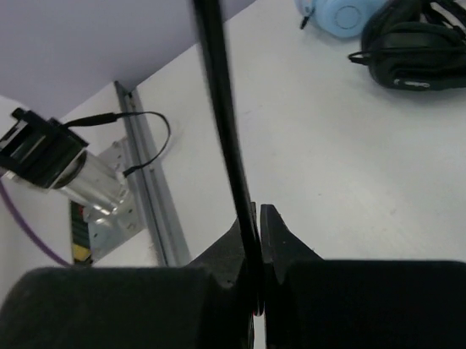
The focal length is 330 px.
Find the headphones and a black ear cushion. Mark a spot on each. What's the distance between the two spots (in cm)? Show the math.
Headphones: at (408, 53), depth ≈ 33.5 cm
Black ear cushion: at (402, 8), depth ≈ 36.0 cm
Gap in the image plane ≈ 5.8 cm
Depth gap = 36.0 − 33.5 = 2.5 cm
Straight-line distance = √(gap in the image plane² + depth gap²) = √(5.8² + 2.5²) = 6.3 cm
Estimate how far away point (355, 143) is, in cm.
37.3
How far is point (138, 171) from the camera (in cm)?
49.0
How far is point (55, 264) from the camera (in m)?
0.464
